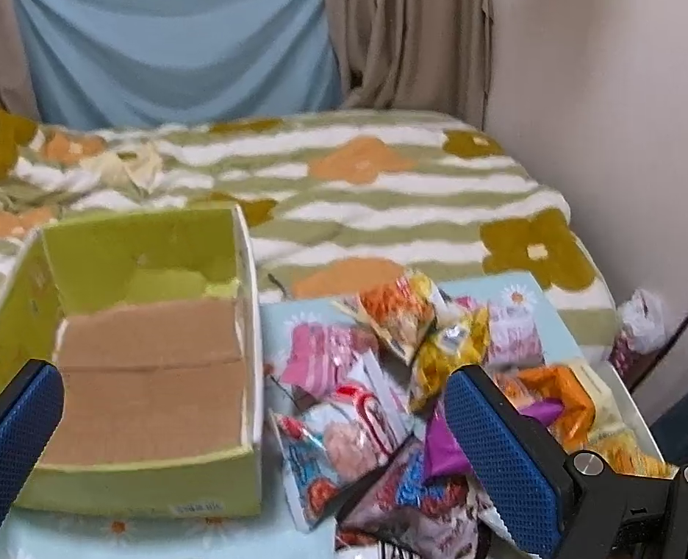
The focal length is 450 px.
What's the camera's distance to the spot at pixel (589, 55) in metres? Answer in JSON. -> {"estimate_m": 0.98}
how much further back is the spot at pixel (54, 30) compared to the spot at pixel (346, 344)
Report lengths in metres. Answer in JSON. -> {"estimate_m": 0.79}
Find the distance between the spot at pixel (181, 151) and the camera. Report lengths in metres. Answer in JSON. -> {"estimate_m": 1.18}
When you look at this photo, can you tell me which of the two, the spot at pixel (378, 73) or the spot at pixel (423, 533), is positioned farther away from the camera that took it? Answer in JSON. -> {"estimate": "spot at pixel (378, 73)"}
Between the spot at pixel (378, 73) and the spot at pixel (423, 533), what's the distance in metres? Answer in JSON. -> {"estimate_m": 1.40}
